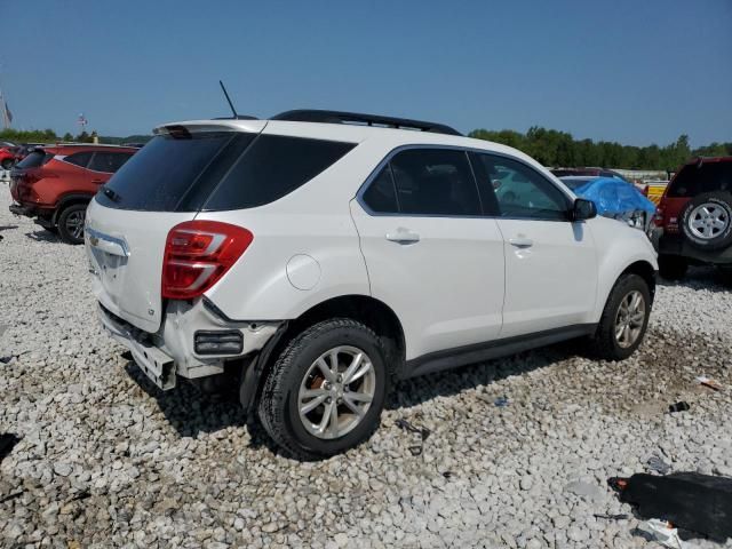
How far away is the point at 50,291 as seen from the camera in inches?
263

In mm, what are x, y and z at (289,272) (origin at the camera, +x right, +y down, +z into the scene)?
(-382, -9, 2811)

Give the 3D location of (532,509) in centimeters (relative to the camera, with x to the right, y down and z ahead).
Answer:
(86, 121, 289)

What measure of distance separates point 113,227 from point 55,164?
8415 mm

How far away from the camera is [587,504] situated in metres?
2.91

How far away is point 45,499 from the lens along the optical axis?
2.81 metres

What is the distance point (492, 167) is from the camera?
12.8ft

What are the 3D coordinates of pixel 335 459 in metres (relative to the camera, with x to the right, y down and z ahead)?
(-0.18, 1.07, 3.25)

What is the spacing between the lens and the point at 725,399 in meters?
4.27

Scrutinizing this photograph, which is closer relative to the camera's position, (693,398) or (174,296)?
(174,296)

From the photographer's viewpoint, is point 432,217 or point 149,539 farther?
point 432,217

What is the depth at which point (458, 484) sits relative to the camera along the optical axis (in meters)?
3.09

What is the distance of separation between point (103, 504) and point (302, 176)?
6.39 ft

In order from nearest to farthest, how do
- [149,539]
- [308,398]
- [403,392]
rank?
[149,539] → [308,398] → [403,392]

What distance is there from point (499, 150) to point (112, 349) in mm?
3441

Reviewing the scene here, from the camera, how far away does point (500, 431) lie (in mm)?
3660

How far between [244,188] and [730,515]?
2.82m

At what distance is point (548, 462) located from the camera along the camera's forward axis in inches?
131

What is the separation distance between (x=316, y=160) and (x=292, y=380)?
3.91 feet

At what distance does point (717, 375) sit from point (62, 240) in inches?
414

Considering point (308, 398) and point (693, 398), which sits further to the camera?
point (693, 398)

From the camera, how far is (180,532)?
8.63ft

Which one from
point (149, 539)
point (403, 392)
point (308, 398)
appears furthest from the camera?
point (403, 392)
